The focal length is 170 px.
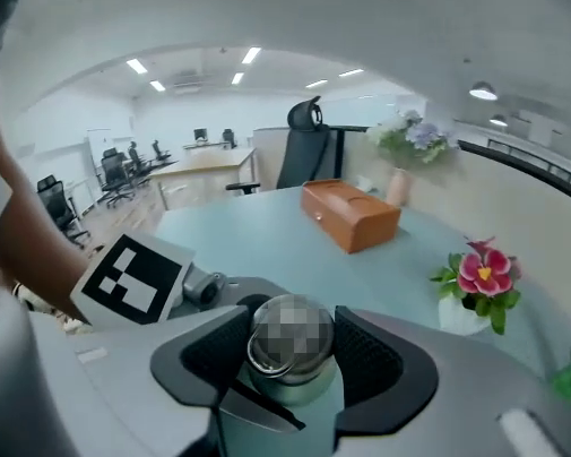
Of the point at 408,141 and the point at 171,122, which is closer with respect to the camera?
the point at 408,141

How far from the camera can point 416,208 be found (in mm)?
511

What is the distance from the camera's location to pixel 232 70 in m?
3.44

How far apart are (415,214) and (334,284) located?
0.43 meters

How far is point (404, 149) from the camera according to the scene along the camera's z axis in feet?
1.41

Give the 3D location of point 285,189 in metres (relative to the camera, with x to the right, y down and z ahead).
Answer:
(0.000, -0.157, 0.671)

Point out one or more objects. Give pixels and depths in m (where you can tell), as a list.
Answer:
- steel lid [288,369]: 0.075 m
- green travel cup [299,395]

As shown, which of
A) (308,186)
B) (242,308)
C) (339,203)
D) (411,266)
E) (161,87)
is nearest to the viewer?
(242,308)

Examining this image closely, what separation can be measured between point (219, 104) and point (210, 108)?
0.892ft

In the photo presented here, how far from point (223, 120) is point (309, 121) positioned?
4.69 metres

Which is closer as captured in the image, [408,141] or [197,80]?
[408,141]

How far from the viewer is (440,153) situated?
37.8 cm

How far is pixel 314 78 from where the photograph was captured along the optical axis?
12.379 ft

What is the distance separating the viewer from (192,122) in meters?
4.01

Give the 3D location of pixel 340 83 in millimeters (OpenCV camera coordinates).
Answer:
(1550, -4157, 3807)

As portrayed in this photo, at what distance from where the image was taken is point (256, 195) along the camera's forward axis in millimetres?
631

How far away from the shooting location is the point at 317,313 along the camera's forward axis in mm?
89

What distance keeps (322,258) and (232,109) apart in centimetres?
531.6
